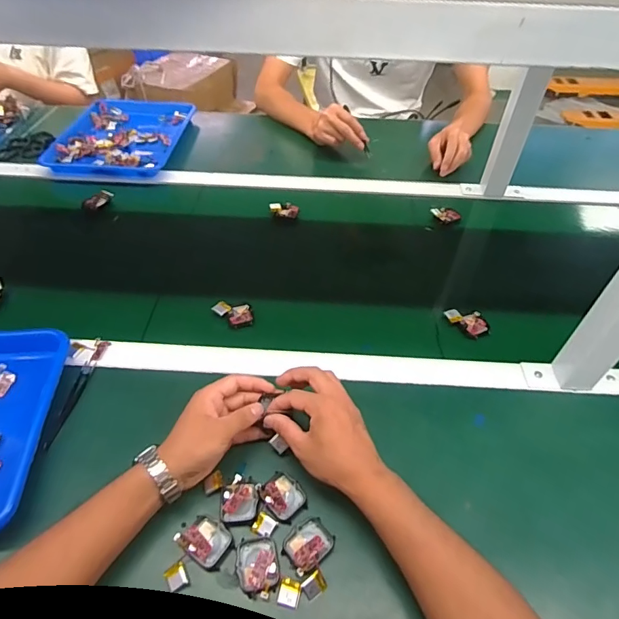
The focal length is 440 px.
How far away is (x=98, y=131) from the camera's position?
957 mm

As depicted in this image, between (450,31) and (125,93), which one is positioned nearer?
(450,31)

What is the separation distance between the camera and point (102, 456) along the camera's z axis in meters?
0.509

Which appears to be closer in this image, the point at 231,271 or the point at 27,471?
the point at 27,471

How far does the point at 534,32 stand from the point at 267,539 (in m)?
0.478

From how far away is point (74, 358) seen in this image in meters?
0.560

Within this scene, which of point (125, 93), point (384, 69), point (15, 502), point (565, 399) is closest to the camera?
point (15, 502)

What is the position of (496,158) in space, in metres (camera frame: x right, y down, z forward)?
(0.332, -0.268, 0.782)

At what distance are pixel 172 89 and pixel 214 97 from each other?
216 mm

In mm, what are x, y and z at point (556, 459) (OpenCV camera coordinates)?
(282, 171, 502)

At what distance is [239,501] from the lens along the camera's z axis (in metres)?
0.448

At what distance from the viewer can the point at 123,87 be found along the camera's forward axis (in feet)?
7.175

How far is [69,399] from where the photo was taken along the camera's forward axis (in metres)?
0.522

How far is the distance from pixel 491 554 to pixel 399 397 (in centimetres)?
18.4

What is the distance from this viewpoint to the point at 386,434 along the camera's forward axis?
0.504 meters

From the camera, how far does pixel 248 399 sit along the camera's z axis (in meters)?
0.487

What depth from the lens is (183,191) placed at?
2.644 ft

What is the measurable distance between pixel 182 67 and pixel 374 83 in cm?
153.7

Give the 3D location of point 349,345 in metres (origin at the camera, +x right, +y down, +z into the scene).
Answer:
(0.054, 0.049, 0.594)

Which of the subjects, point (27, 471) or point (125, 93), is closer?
point (27, 471)

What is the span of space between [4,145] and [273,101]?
57.9cm

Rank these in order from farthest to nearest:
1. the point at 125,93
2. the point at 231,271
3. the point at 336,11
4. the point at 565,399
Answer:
the point at 125,93 > the point at 231,271 > the point at 565,399 > the point at 336,11

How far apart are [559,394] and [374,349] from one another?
0.235 metres
